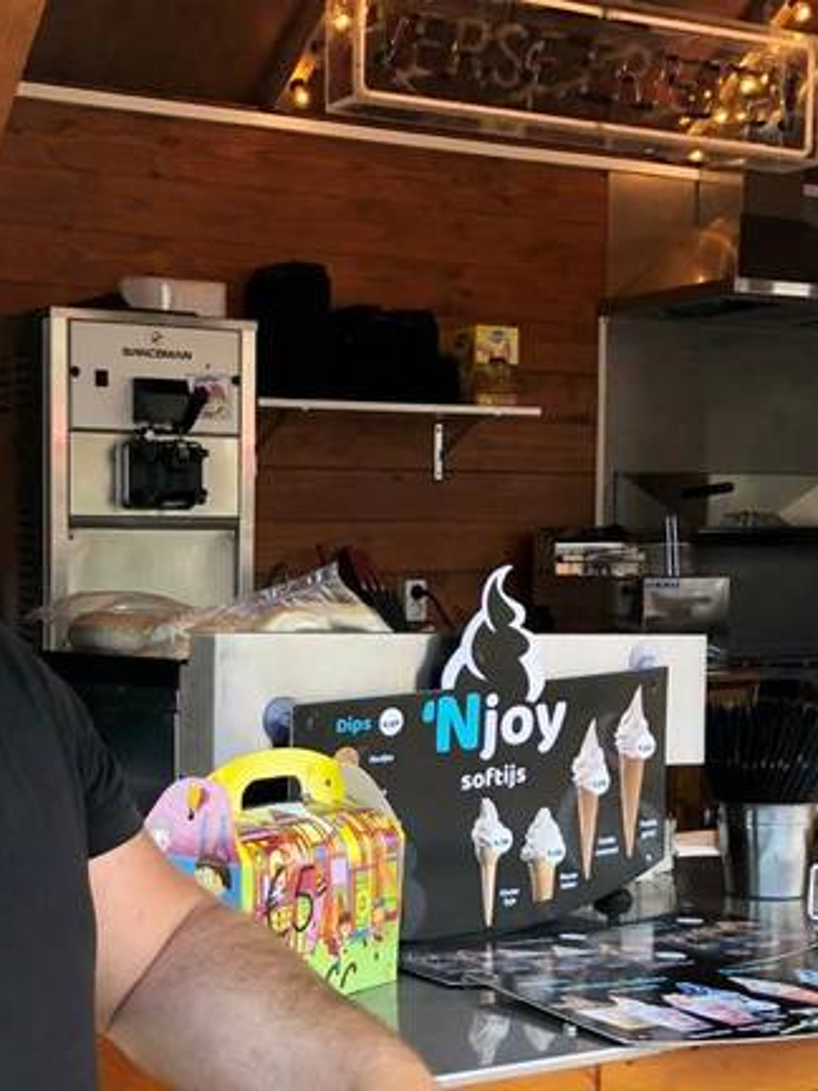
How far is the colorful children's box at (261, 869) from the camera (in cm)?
148.6
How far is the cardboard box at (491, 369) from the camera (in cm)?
509.8
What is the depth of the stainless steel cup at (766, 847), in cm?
184.9
